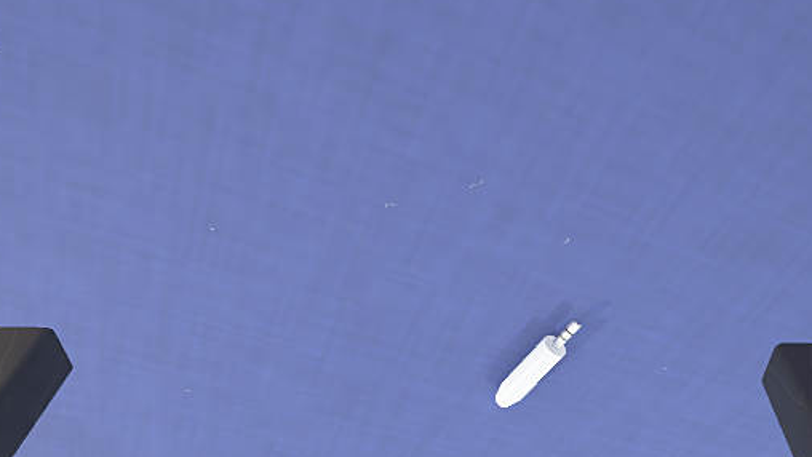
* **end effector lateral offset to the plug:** right: 27 mm
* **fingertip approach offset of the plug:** 90 mm
